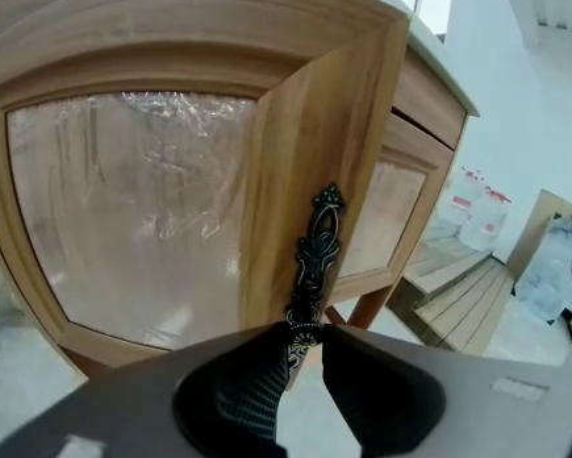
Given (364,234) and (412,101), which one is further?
(364,234)

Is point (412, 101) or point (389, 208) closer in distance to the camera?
point (412, 101)

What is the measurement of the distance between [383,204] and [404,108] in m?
0.125

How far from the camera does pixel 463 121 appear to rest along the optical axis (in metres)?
0.227

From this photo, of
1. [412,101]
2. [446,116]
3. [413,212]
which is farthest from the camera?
[413,212]

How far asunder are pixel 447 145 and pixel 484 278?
156.3 cm

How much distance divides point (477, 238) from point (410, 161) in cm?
179.7

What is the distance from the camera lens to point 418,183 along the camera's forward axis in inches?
10.48

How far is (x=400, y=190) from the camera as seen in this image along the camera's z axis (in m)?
0.253

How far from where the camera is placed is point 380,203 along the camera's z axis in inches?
9.80

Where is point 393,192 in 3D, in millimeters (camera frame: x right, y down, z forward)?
(149, -51, 250)

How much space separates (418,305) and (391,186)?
0.755 m

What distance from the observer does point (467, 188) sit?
4.591 feet

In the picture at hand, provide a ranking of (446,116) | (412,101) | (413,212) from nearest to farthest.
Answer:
1. (412,101)
2. (446,116)
3. (413,212)

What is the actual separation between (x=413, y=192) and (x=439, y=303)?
0.847 m

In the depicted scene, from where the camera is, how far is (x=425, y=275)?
79.7cm

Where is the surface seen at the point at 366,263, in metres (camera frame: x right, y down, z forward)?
(0.132, 0.058, 0.308)

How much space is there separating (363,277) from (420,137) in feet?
0.769

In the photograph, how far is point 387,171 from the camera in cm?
22.3

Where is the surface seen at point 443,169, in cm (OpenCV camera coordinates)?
(26.1, -10.2, 26.6)

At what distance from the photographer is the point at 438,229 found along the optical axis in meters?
1.401

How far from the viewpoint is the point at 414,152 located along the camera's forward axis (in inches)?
8.61
